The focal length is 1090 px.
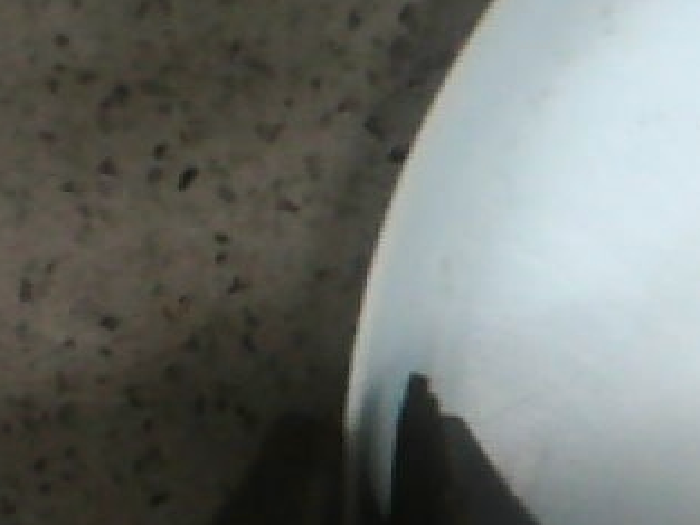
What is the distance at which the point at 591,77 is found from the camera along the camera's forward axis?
13.6 centimetres

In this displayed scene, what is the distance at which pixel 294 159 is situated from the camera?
0.131 m

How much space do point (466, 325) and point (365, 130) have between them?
0.027 m

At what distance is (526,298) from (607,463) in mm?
23

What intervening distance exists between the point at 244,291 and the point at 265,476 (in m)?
0.029

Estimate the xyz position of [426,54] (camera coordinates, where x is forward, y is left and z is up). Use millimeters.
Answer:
(133, -9, 25)

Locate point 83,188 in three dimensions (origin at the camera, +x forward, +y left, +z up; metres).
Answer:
(0.129, 0.031, 0.009)

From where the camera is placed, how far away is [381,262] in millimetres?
132

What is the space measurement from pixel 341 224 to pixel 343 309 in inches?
0.40

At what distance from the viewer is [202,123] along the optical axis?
0.131m

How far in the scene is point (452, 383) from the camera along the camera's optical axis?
13.4 cm

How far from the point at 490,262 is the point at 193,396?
0.039 meters

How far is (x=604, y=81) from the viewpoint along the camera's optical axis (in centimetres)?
13.6

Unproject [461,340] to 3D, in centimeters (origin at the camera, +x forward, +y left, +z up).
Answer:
(13.4, -1.4, -1.0)

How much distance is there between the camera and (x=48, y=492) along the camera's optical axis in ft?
0.418

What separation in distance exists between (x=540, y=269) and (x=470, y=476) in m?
0.036

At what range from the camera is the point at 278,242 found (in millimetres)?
131

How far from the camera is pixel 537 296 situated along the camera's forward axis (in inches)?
5.32
